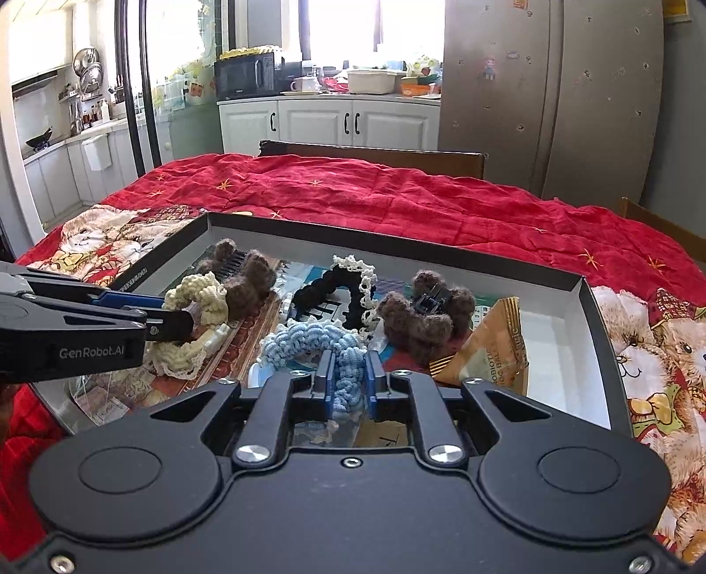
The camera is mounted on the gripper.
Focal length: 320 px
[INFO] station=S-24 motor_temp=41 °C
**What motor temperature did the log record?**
41 °C

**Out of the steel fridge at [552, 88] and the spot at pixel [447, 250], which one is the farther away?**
steel fridge at [552, 88]

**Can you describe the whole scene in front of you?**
A shallow box with a dark rim sits on a table covered by a red cloth, holding several knitted or fuzzy rings and a golden-brown packet. Your gripper is closed near a light blue ring, and another gripper reaches in from the left. Behind the table are white cabinets, a microwave and a large grey fridge.

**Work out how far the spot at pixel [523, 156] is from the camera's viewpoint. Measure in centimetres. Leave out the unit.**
105.6

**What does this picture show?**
It shows two grippers working over a shallow box of scrunchie-like rings on a table in a home kitchen.

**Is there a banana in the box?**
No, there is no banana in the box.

